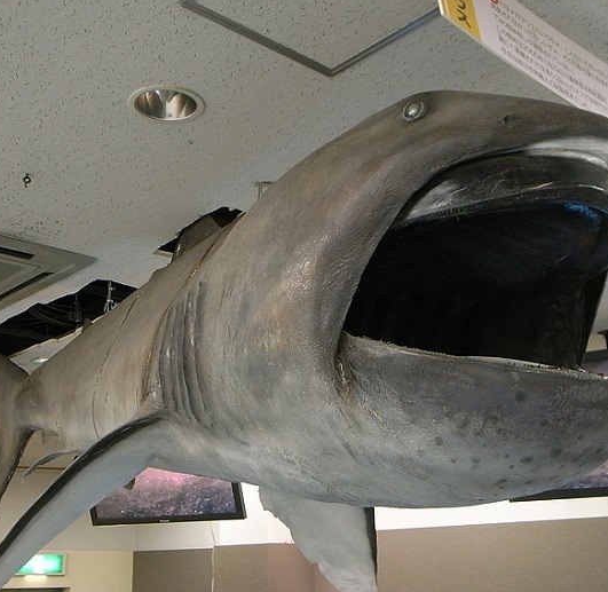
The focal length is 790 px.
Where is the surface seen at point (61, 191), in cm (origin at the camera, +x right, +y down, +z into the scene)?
(-71, -30, 231)

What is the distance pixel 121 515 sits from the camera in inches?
235

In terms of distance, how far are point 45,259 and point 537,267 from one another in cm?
207

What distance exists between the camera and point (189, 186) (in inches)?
89.9

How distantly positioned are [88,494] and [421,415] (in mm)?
889

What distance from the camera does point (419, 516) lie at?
5918 mm

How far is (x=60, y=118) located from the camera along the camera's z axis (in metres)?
1.94

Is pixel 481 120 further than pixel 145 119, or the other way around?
pixel 145 119

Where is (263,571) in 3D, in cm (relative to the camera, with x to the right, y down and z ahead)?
(-35, 238, 674)

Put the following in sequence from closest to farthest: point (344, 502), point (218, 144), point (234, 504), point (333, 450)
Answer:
point (333, 450) → point (344, 502) → point (218, 144) → point (234, 504)

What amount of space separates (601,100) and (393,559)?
509 cm

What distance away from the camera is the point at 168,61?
67.9 inches

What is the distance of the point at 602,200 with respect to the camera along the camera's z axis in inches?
34.1

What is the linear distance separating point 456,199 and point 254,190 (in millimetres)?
1450

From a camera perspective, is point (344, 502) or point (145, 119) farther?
point (145, 119)

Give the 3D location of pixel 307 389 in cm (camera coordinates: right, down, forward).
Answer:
(0, 12, 97)

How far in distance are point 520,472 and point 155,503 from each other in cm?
520

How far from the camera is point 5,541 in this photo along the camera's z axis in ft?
4.83

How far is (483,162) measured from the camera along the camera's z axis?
3.01 feet

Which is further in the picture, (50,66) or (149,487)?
(149,487)

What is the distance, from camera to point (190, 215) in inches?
97.5

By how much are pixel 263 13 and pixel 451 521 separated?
4837 millimetres

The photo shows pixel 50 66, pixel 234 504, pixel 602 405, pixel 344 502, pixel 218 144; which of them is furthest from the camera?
pixel 234 504
